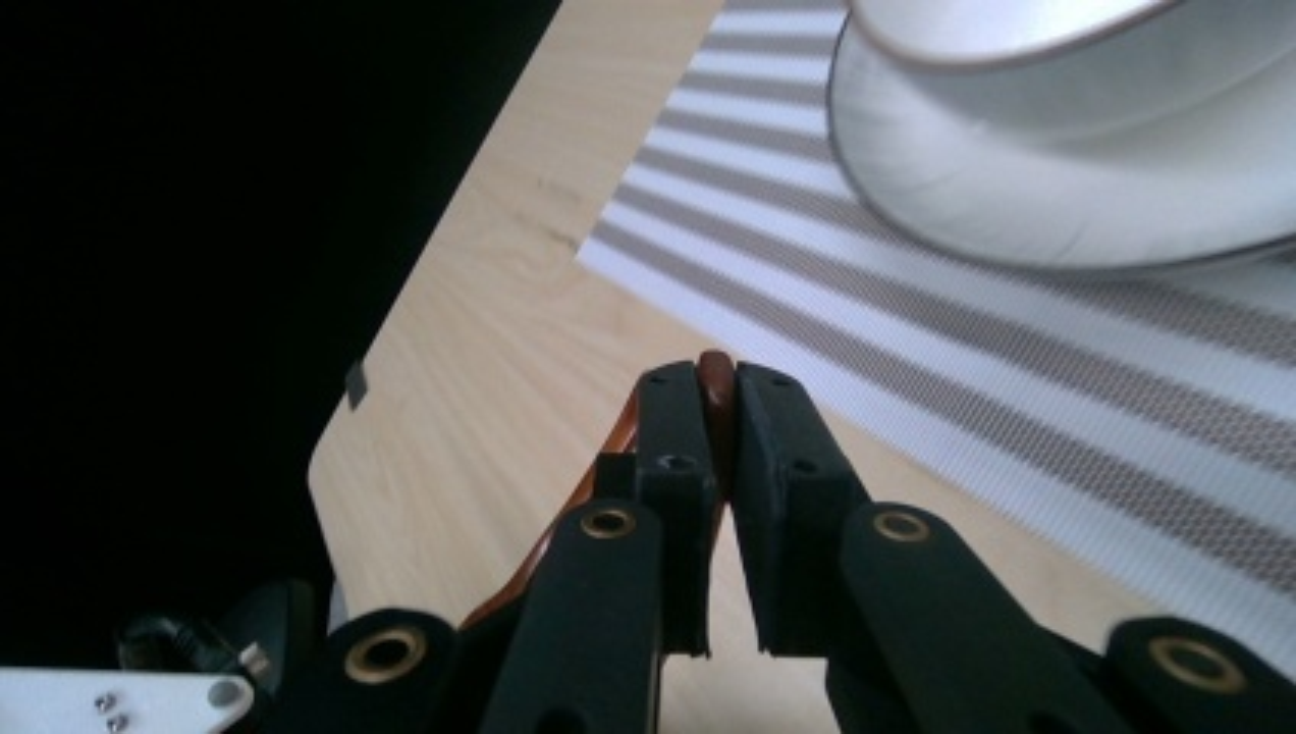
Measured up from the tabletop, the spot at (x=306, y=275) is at 41 mm.
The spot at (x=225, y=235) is 107 mm above the tabletop.
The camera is 194 mm above the tabletop.
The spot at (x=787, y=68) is 0 mm above the tabletop.
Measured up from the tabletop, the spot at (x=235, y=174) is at 119 mm.
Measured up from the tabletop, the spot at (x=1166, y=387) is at 0 mm.
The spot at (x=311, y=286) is 34 mm above the tabletop.
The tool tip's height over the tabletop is 111 mm.
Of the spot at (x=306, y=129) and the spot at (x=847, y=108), the spot at (x=306, y=129) is higher.
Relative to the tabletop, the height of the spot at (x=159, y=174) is 161 mm.
